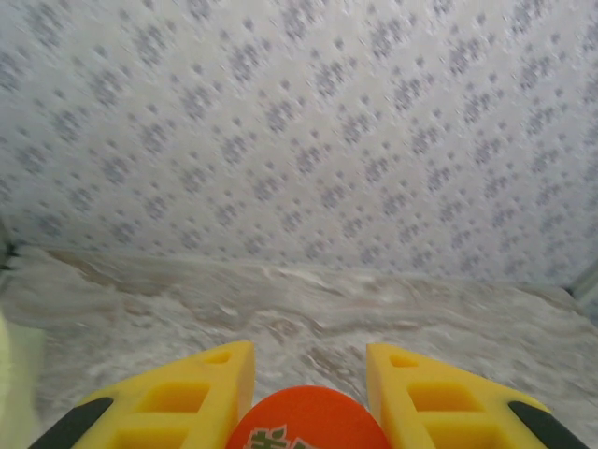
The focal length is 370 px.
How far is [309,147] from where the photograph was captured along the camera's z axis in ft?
1.86

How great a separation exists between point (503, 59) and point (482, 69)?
2.9 cm

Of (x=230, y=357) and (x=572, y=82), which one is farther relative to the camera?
(x=572, y=82)

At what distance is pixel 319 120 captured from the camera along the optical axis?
53.8 cm

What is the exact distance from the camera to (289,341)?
1.936 ft

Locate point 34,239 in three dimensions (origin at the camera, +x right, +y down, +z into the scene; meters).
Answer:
(-0.469, 0.026, 0.631)

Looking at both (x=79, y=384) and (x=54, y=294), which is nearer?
(x=79, y=384)

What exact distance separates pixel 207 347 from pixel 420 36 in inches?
20.81

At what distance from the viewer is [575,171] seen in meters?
0.65

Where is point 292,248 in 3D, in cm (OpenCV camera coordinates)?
(-2.0, 4.5, 70.7)

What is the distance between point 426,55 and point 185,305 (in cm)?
51.9

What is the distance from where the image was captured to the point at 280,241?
69.3 centimetres

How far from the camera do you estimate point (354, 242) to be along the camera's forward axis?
714mm

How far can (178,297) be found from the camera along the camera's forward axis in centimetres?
60.7

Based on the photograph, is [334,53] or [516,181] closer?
[334,53]

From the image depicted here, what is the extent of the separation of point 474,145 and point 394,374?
604 millimetres

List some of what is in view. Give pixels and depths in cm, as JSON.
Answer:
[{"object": "plastic bottle", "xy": [308, 422], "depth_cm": 7.0}, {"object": "marbled grey counter", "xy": [392, 303], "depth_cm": 70.0}, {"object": "wall", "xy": [299, 123], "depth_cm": 53.9}]

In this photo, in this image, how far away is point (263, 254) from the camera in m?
0.71
